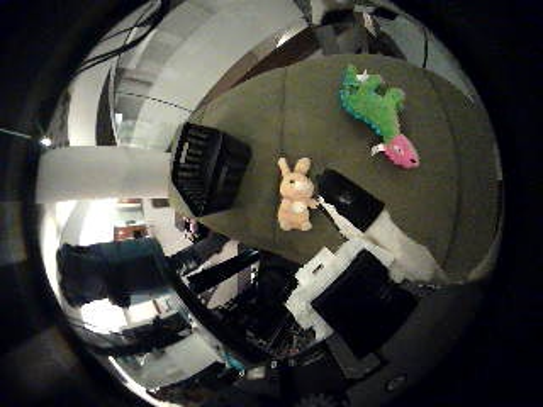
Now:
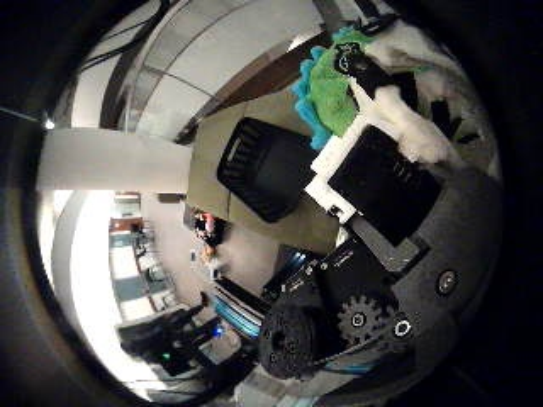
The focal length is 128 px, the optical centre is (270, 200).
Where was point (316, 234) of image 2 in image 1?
[253, 230]
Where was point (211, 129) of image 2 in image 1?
hidden
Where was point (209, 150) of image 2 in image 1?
hidden
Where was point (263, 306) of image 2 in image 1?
[191, 296]
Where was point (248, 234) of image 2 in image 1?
hidden
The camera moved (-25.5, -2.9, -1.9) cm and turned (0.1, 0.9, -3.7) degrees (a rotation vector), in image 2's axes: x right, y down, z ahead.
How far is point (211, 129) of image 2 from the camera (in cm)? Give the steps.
Same point in image 1: hidden, so can't triangulate
Depth ≈ 82.9 cm
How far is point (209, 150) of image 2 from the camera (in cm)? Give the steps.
Same point in image 1: hidden, so can't triangulate
Depth ≈ 82.4 cm
